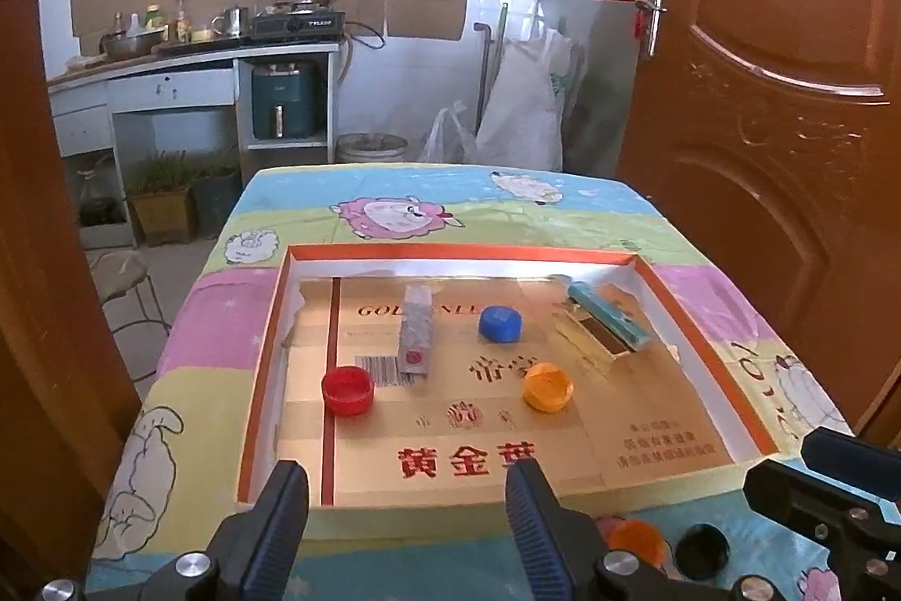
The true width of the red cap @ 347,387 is 3.0 centimeters.
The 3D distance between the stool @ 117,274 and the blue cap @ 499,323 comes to 111.2 centimeters.
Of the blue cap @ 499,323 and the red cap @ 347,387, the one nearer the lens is the red cap.
